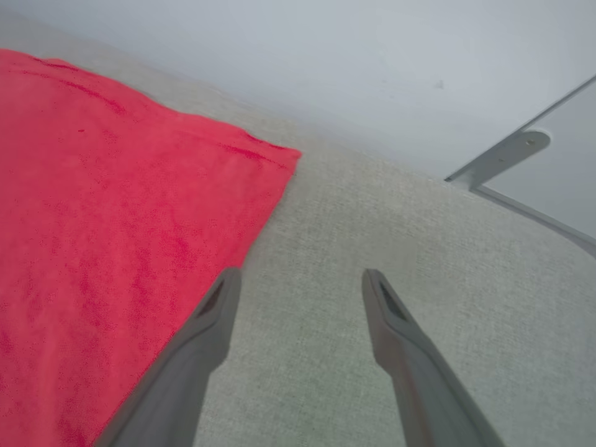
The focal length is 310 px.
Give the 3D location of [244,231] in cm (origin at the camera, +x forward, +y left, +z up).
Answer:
(20.8, 3.6, -0.6)

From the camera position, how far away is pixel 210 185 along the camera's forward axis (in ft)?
0.714

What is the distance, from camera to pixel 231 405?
6.92 inches

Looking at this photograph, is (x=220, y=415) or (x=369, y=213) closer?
(x=220, y=415)

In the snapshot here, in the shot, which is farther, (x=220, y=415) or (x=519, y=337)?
(x=519, y=337)

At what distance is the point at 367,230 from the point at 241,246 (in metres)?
0.092

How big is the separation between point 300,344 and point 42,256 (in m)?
0.167

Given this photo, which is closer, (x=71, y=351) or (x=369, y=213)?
(x=71, y=351)

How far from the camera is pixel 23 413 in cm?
15.5

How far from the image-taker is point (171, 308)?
189 mm

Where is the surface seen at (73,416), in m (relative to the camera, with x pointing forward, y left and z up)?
(0.160, 0.121, -0.105)

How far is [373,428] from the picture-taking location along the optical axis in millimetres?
191

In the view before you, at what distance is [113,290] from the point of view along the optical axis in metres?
0.185

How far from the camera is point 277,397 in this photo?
18.2 cm

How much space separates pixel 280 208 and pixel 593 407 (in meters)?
0.294

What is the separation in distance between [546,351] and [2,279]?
37.9cm

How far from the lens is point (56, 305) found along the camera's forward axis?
0.176 metres

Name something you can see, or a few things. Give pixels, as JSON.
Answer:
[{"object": "metal bracket", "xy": [520, 146]}]
